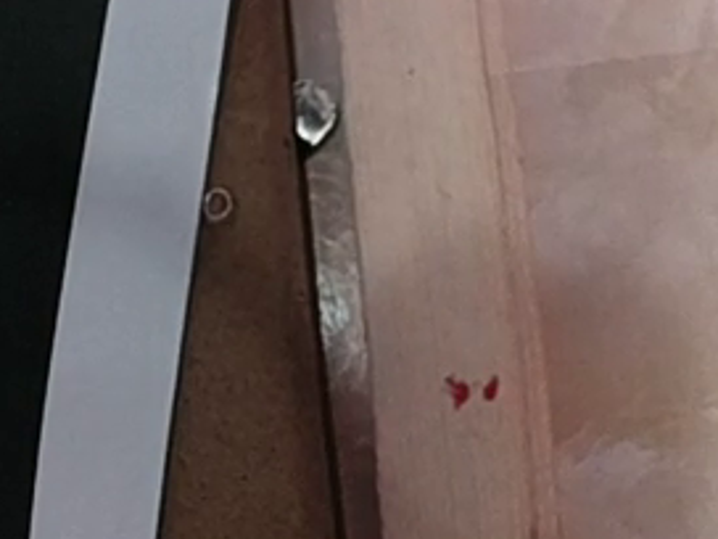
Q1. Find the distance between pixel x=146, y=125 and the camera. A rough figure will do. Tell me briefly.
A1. About 11 centimetres.

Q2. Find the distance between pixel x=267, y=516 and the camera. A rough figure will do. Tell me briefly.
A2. About 11 centimetres.

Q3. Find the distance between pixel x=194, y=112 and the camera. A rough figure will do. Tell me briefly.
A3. About 11 centimetres.

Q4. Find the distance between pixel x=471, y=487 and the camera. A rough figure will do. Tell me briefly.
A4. About 9 centimetres.

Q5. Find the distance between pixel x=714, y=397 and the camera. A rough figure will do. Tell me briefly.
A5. About 11 centimetres.

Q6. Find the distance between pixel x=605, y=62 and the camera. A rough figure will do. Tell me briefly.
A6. About 12 centimetres.

